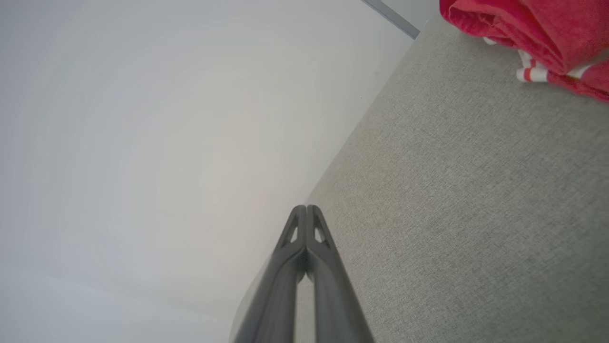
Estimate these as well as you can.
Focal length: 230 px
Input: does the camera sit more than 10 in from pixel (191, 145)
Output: Yes
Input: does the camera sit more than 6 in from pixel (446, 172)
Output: Yes
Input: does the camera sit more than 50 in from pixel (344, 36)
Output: No
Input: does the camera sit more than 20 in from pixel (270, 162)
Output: Yes
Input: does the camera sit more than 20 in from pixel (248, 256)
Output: Yes
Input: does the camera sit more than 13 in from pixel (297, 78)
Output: Yes
